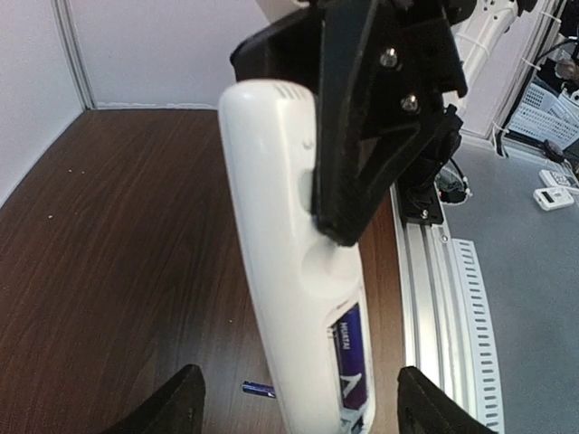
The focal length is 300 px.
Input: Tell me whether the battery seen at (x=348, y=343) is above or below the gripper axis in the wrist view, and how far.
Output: Should be 1.1 centimeters up.
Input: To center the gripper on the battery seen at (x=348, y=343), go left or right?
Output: Right for the battery seen at (x=348, y=343).
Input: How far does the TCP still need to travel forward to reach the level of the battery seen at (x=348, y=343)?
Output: Looks like 0.9 centimeters.
